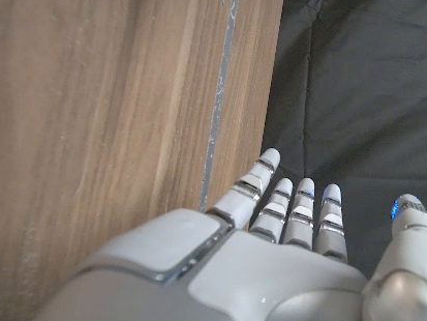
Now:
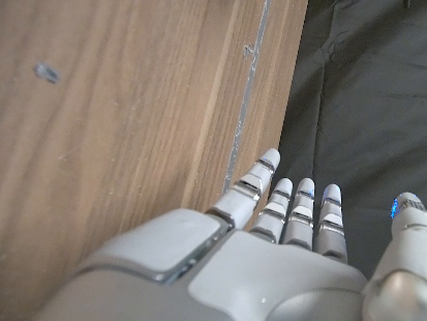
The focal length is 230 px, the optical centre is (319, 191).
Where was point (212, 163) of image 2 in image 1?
[192, 120]
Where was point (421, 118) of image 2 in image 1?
[414, 81]
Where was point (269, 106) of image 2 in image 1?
[253, 66]
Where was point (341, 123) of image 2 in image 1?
[331, 89]
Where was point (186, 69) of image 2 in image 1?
out of view
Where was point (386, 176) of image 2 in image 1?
[379, 144]
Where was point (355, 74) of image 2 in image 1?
[344, 34]
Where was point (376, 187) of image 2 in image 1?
[369, 156]
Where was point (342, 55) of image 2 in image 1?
[330, 13]
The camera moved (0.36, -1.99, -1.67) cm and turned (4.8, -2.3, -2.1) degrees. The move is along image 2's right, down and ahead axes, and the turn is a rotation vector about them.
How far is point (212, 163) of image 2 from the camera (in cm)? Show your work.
Match in image 1: (192, 120)
Lens distortion: small, but non-square pixels can throw off triangulation
Estimated depth: about 24.8 cm
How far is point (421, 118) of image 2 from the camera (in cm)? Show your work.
Match in image 1: (414, 81)
Lens distortion: small, but non-square pixels can throw off triangulation
Estimated depth: about 61.4 cm
